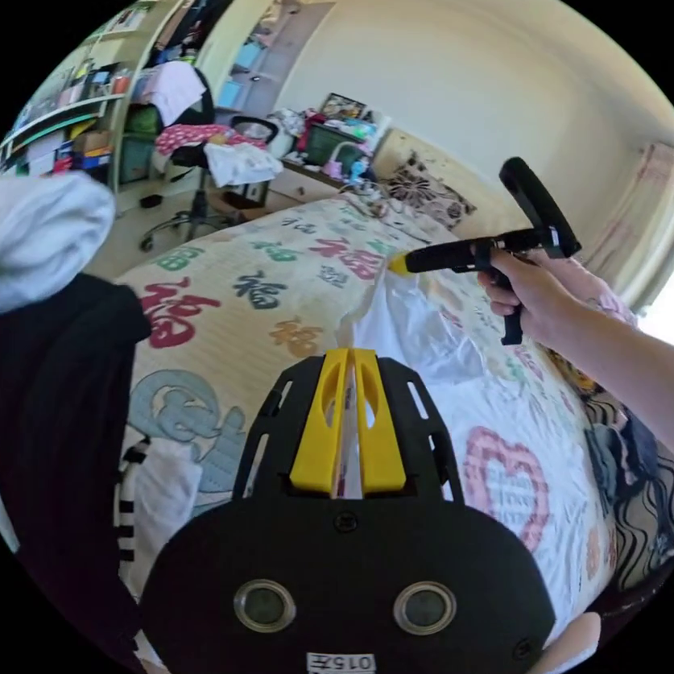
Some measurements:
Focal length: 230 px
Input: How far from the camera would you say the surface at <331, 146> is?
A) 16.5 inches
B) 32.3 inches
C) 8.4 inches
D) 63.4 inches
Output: D) 63.4 inches
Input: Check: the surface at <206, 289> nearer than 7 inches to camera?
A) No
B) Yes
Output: A) No
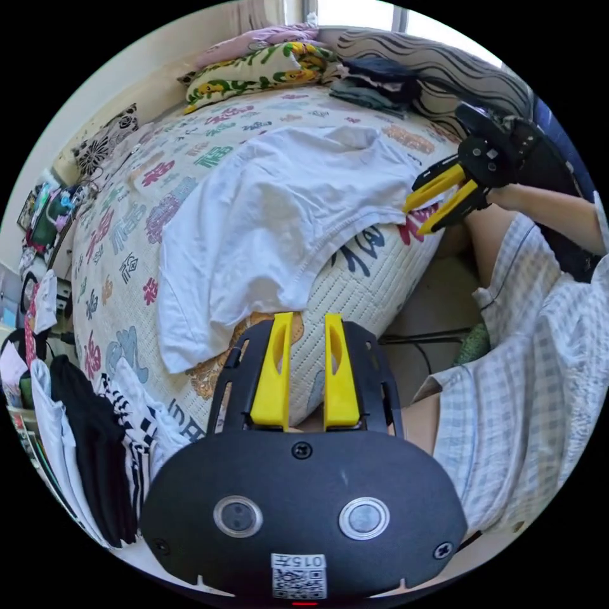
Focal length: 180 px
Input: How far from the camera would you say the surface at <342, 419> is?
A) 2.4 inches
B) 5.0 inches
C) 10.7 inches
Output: A) 2.4 inches
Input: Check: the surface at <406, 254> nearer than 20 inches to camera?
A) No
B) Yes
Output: B) Yes
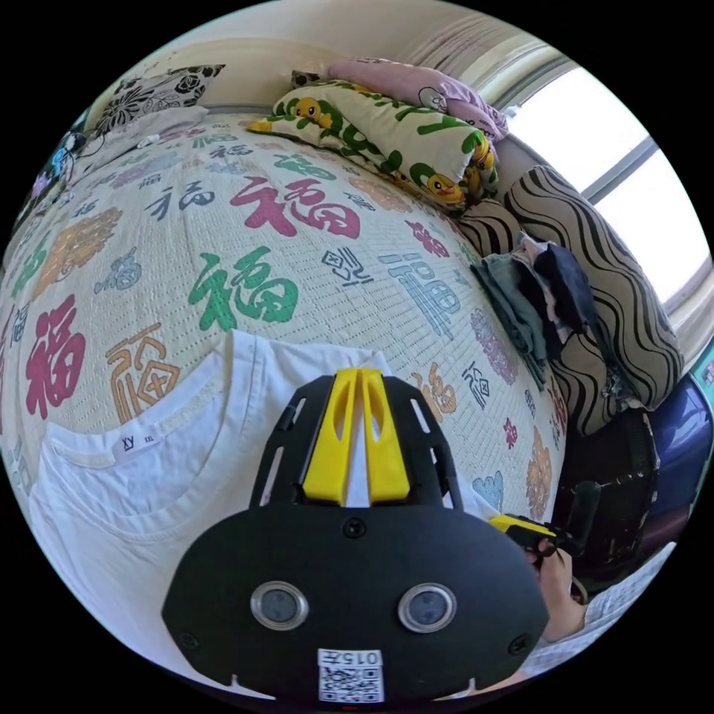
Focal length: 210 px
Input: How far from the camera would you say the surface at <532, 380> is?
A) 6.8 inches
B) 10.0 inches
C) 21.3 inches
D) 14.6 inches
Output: C) 21.3 inches
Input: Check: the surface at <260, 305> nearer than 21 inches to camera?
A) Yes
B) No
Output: A) Yes
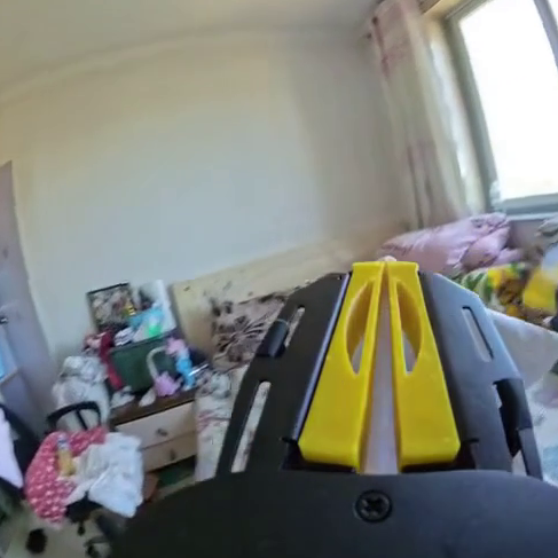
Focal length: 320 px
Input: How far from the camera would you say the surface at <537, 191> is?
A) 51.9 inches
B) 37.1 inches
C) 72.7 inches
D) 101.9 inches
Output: C) 72.7 inches
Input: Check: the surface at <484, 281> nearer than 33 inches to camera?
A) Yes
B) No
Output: B) No
